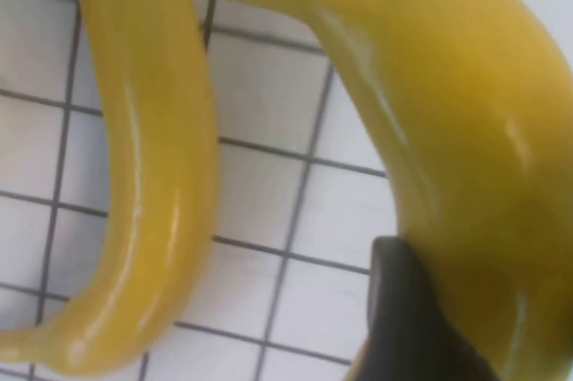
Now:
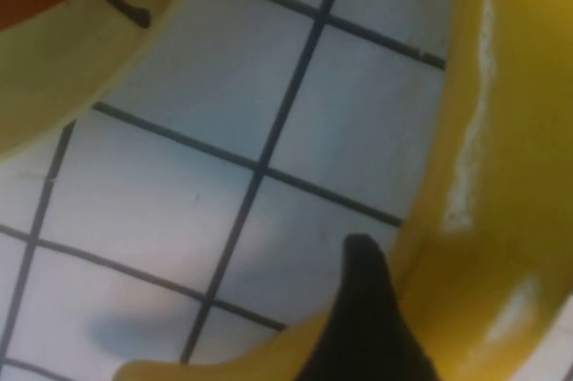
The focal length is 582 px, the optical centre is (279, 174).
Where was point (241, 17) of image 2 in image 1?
[21, 116]
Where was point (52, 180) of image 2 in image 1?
out of view
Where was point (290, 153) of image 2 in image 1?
[69, 190]
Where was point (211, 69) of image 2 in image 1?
[11, 149]
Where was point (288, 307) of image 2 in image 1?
hidden
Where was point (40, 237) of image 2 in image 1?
out of view
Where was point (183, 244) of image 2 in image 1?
[18, 260]
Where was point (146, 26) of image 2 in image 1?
out of view
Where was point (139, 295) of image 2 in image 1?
out of view
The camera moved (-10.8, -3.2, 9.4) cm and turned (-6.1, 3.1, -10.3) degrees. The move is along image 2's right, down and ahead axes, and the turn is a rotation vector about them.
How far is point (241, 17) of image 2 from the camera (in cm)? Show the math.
Same point in image 1: (21, 116)
Lens distortion: small
Corrected for the turn = (21, 116) rotated by (6.1, -3.1, 10.3) degrees = (-2, 0)
Parallax in x = -2 - 241 = -243 px
Pixels from centre = -2 - 279 = -281 px
Depth = (focal length · move right - pixels from centre · move ahead) / parallax = (582 · (-10.8) - (-281) · 9.4) / (-243) = (-6285.6 - (-2641.4)) / (-243) = -3644.2 / (-243) = 15.0 cm
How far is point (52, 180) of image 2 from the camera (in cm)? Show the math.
Same point in image 1: out of view, so can't triangulate
Estimated depth ≈ 16.7 cm
